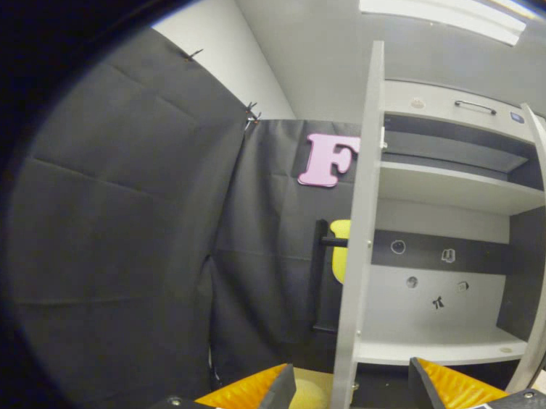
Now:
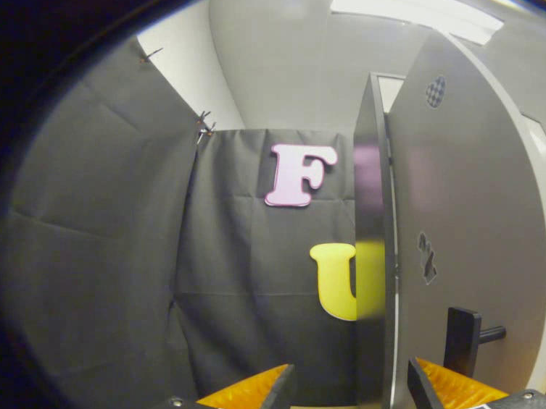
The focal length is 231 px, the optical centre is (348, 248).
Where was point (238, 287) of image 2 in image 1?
[265, 248]
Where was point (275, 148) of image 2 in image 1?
[310, 136]
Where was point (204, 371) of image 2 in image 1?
[221, 316]
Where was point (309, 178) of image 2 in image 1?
[337, 163]
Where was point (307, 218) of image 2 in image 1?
[333, 197]
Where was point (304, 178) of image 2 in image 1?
[333, 163]
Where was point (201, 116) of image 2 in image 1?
[248, 106]
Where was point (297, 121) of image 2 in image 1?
[338, 114]
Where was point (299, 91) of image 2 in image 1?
[345, 84]
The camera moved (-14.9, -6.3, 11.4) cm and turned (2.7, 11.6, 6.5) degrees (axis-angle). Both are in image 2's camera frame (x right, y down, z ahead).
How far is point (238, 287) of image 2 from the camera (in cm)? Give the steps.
In image 1: (265, 248)
Lens distortion: too large to triangulate
Estimated depth ≈ 75.4 cm
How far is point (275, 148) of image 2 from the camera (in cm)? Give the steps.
In image 1: (310, 136)
Lens distortion: too large to triangulate
Estimated depth ≈ 92.3 cm
